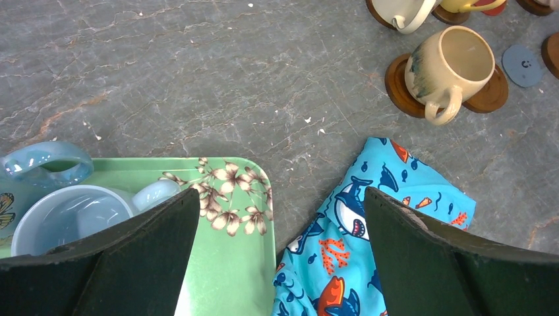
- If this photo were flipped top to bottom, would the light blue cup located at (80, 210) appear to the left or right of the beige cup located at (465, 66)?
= left
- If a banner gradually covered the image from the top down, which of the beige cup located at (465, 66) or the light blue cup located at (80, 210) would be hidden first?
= the beige cup
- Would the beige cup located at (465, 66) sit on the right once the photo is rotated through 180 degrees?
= no
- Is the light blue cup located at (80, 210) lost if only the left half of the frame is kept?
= no
